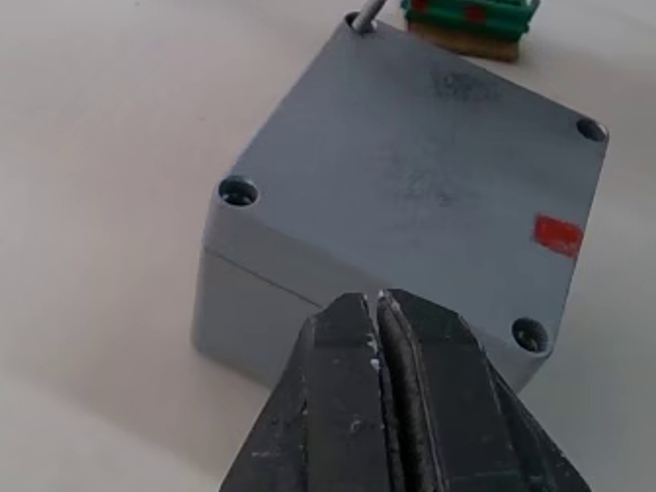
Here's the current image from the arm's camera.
Is the lid over 1.2 in across?
yes
In image coordinates, must the small screw move up or down to reach the lid?
down
